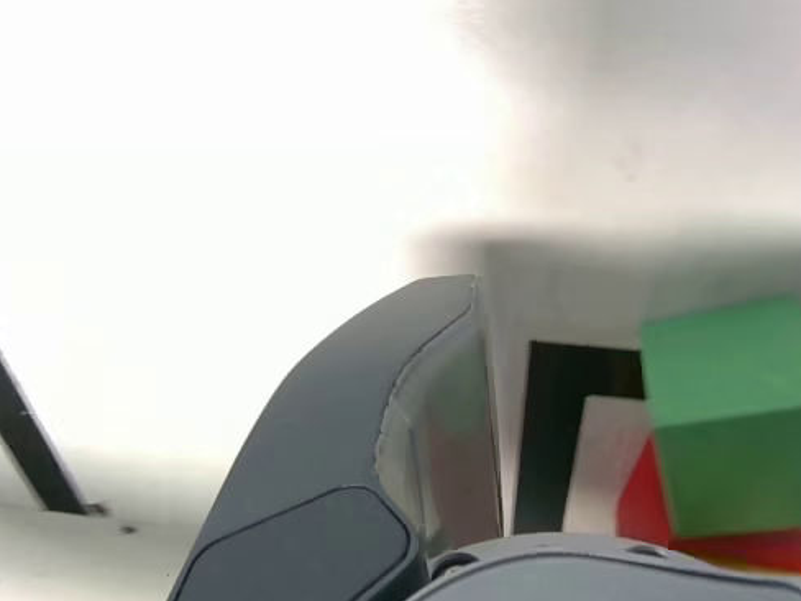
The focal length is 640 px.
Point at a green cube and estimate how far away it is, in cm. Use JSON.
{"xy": [749, 401], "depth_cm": 13.8}
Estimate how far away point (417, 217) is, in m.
0.159
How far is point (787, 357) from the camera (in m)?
0.144
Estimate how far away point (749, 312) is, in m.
0.159
